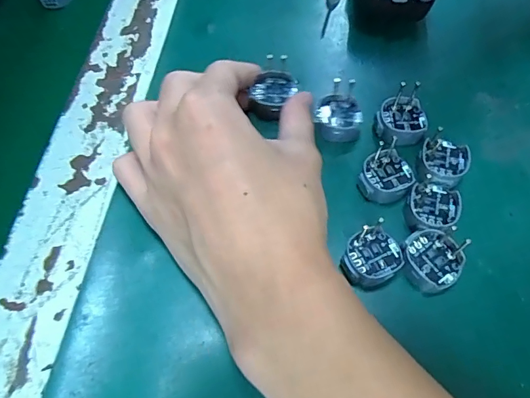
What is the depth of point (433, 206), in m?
0.212
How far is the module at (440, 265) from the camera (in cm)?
20.5
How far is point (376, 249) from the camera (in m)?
0.203
